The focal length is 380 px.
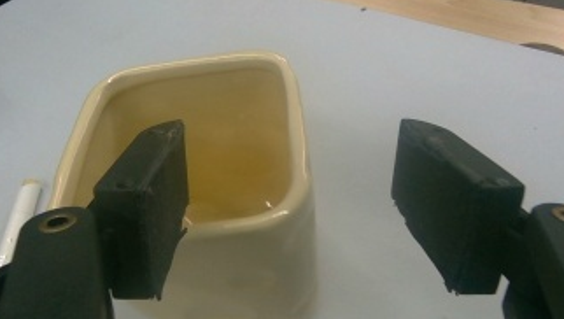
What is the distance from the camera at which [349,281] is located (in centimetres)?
20.2

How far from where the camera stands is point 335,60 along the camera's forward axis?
315mm

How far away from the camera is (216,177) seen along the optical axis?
0.668 feet

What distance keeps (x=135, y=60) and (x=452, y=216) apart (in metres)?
0.331

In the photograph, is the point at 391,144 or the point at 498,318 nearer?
the point at 498,318

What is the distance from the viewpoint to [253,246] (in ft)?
0.357

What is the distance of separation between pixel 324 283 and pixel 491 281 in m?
0.132

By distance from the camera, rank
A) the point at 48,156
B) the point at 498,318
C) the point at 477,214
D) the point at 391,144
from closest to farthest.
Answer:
the point at 477,214 → the point at 498,318 → the point at 391,144 → the point at 48,156

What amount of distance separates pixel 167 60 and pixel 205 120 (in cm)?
19.6

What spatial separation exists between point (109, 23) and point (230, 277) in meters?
0.364

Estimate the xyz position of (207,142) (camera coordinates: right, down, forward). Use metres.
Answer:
(-0.036, -0.008, 0.182)

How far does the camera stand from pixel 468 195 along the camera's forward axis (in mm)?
75

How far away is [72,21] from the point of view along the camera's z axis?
1.311 ft

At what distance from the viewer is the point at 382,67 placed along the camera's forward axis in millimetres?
304

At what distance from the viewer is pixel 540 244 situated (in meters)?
0.066

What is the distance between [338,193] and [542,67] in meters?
0.189

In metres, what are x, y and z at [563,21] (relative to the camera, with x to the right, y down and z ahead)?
(0.255, -0.125, 0.353)

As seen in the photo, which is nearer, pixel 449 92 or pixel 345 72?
pixel 449 92

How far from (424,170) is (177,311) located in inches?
4.10

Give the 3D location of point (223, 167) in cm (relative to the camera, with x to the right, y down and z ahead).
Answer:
(-3.0, 0.4, 19.6)

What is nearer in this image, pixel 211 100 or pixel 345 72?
pixel 211 100

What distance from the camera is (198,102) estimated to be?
164 mm

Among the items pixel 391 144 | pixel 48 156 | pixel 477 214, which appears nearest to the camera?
pixel 477 214
